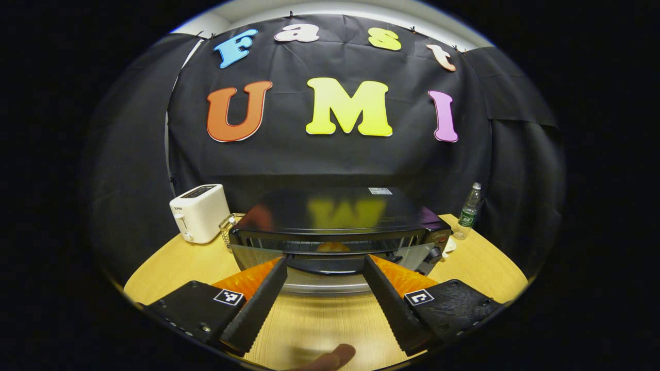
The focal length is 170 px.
- Tell me the distance from the viewpoint to pixel (308, 231). In metres, please.
- 0.183 meters.
- How far from the camera would you say pixel (457, 227) is in metres?
- 0.398 meters.
- Please report the distance between the lens and pixel (428, 141). In metres, please.
- 0.557 meters.
- Looking at this photo, would you say pixel (383, 225) is nearer to the camera than pixel (197, 142)? Write 1 for yes and 0 for no.
- 1
- Give the depth of pixel (337, 154) relative to the camera. In metres, please.
- 0.560 meters.
